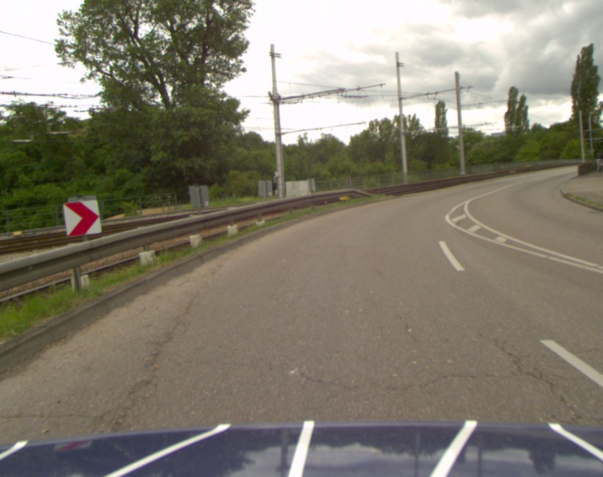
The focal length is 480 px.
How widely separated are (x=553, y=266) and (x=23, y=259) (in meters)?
16.6

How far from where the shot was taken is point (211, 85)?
44.4 metres

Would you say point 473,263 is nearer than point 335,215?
Yes

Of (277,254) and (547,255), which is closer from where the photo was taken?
(547,255)

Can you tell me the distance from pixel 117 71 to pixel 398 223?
34.3m

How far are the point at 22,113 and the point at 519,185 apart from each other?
131 feet

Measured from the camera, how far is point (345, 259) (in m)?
9.13

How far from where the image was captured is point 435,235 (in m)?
11.8

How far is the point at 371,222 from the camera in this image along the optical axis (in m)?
15.0

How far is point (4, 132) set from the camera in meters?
47.1

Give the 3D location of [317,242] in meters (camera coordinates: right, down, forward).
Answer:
(0.36, 0.08, 11.20)

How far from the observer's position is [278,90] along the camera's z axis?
33808 mm

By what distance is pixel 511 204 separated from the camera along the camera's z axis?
19.2m

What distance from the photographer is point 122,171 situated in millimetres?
40819

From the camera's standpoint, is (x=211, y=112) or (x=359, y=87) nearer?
(x=359, y=87)

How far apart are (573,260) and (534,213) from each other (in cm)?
810

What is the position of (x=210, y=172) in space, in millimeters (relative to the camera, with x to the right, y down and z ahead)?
(-8210, -6046, 43240)

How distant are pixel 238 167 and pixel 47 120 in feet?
55.7

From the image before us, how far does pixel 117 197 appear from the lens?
4253 centimetres

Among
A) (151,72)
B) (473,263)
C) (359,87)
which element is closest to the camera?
(473,263)

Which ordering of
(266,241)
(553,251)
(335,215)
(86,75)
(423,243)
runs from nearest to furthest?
(553,251), (423,243), (266,241), (335,215), (86,75)

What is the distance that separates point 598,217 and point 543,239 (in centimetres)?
500

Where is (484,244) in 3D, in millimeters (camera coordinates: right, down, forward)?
(3871, 123, 10183)
